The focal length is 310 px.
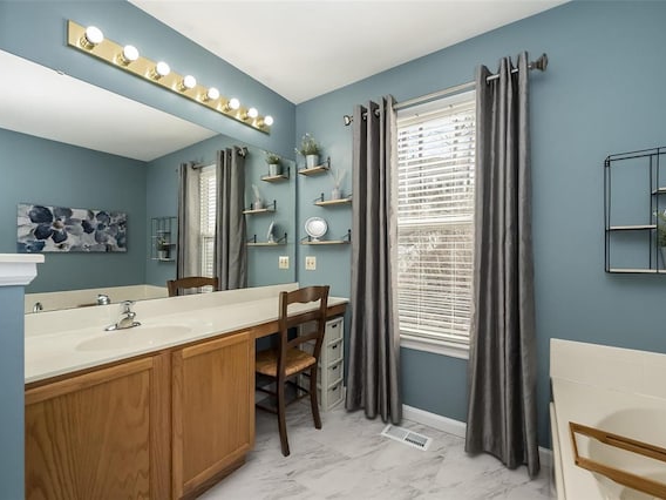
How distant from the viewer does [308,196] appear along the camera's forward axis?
2.67 meters

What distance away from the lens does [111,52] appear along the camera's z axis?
1584mm

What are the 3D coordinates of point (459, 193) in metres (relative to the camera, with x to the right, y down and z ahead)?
(0.83, -0.37, 2.01)

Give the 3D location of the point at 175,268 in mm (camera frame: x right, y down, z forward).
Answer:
(-989, 115, 1928)

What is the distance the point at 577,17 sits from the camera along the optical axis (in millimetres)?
1612

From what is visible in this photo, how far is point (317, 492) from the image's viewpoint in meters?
1.53

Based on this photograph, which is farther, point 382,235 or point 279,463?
point 382,235

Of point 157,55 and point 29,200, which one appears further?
point 157,55

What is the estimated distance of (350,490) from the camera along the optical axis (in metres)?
1.54

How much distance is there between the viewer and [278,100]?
2.63 meters

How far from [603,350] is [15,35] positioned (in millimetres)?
3063

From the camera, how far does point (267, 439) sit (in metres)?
1.96

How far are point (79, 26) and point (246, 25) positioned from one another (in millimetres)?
833

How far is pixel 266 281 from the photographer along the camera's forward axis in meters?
2.56

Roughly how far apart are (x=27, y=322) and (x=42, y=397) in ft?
1.98

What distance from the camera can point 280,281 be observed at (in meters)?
2.65

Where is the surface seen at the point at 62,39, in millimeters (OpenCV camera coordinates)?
(-1260, -981, 1436)

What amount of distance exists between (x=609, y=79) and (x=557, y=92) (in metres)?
0.21

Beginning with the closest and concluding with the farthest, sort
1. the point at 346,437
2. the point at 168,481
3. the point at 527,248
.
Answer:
the point at 168,481, the point at 527,248, the point at 346,437

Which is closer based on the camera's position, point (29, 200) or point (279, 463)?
point (29, 200)

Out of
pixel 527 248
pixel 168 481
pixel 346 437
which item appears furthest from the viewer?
pixel 346 437

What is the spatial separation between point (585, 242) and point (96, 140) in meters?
2.62

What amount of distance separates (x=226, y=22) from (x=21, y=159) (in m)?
1.29
